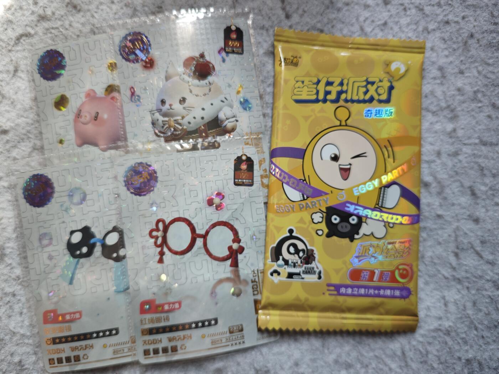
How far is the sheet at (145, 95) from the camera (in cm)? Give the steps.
Opposite edges: (37, 99), (257, 71)
Real span ≈ 9.9 cm
Span in the image = sqrt((257 - 37)^2 + (99 - 71)^2) = 222 px
Focal length ≈ 330 px
Depth = focal length * real span / span in the image = 330 * 9.9 / 222 = 14.7 cm
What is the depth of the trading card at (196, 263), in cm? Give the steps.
Opposite edges: (189, 140), (211, 355)
Real span ≈ 9.5 cm
Span in the image = sqrt((211 - 189)^2 + (355 - 140)^2) = 216 px
Depth = focal length * real span / span in the image = 330 * 9.5 / 216 = 14.5 cm
